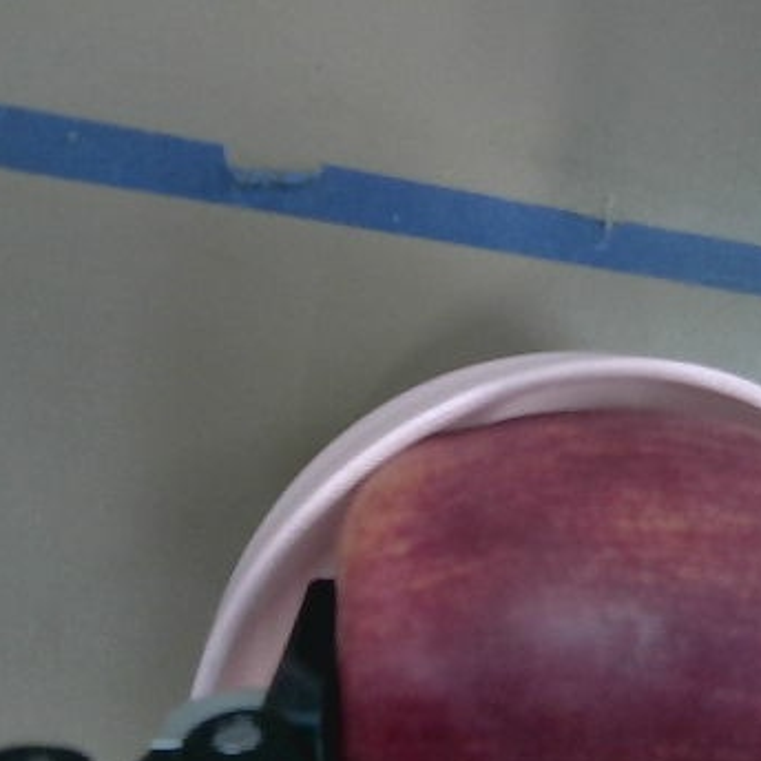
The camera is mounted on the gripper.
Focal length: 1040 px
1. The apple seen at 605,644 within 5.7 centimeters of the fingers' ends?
Yep.
